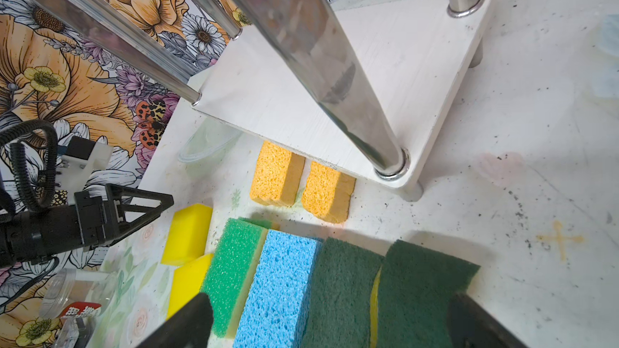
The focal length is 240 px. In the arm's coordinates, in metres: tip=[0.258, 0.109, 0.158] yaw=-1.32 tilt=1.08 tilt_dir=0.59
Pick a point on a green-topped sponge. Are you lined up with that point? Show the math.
Green-topped sponge: pixel (424, 276)
Going straight down, the gripper lands at: (414, 309)
Gap right in the picture: about 0.011 m
Gap up in the picture: about 0.022 m
Picture right, in the arm's axes = (cos(yaw), sin(yaw)) = (cos(-1.32), sin(-1.32)) = (0.248, -0.969)
Picture up, in the arm's axes = (-sin(yaw), cos(yaw)) = (0.969, 0.248)
Move = gap right * picture right + gap up * picture up = 0.011 * (0.248, -0.969) + 0.022 * (0.969, 0.248) = (0.024, -0.005) m
Target = tip + move = (0.258, 0.109) + (0.024, -0.005) = (0.282, 0.104) m
Length of the move = sqrt(0.024^2 + (-0.005)^2) = 0.025 m
Lined up (within 0.02 m)? 0.025 >= 0.02, so no
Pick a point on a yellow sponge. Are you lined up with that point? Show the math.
Yellow sponge: pixel (186, 241)
Going straight down, the gripper lands at: (414, 309)
Gap right in the picture: about -0.341 m
Gap up in the picture: about 0.096 m
Picture right, in the arm's axes = (cos(yaw), sin(yaw)) = (cos(-1.32), sin(-1.32)) = (0.248, -0.969)
Picture up, in the arm's axes = (-sin(yaw), cos(yaw)) = (0.969, 0.248)
Move = gap right * picture right + gap up * picture up = -0.341 * (0.248, -0.969) + 0.096 * (0.969, 0.248) = (0.008, 0.354) m
Target = tip + move = (0.258, 0.109) + (0.008, 0.354) = (0.266, 0.463) m
Length of the move = sqrt(0.008^2 + 0.354^2) = 0.354 m
Lined up (within 0.02 m)? 0.354 >= 0.02, so no
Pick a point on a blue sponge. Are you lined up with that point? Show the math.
Blue sponge: pixel (275, 312)
Going straight down, the gripper lands at: (414, 309)
Gap right in the picture: about -0.139 m
Gap up in the picture: about 0.001 m
Picture right, in the arm's axes = (cos(yaw), sin(yaw)) = (cos(-1.32), sin(-1.32)) = (0.248, -0.969)
Picture up, in the arm's axes = (-sin(yaw), cos(yaw)) = (0.969, 0.248)
Move = gap right * picture right + gap up * picture up = -0.139 * (0.248, -0.969) + 0.001 * (0.969, 0.248) = (-0.034, 0.135) m
Target = tip + move = (0.258, 0.109) + (-0.034, 0.135) = (0.224, 0.244) m
Length of the move = sqrt((-0.034)^2 + 0.135^2) = 0.139 m
Lined up (within 0.02 m)? 0.139 >= 0.02, so no
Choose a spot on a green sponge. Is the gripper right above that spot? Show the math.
Green sponge: pixel (335, 345)
Going straight down, the gripper lands at: (414, 309)
Gap right in the picture: about -0.073 m
Gap up in the picture: about -0.024 m
Picture right, in the arm's axes = (cos(yaw), sin(yaw)) = (cos(-1.32), sin(-1.32)) = (0.248, -0.969)
Picture up, in the arm's axes = (-sin(yaw), cos(yaw)) = (0.969, 0.248)
Move = gap right * picture right + gap up * picture up = -0.073 * (0.248, -0.969) + (-0.024) * (0.969, 0.248) = (-0.041, 0.065) m
Target = tip + move = (0.258, 0.109) + (-0.041, 0.065) = (0.217, 0.174) m
Length of the move = sqrt((-0.041)^2 + 0.065^2) = 0.077 m
Lined up (within 0.02 m)? 0.077 >= 0.02, so no
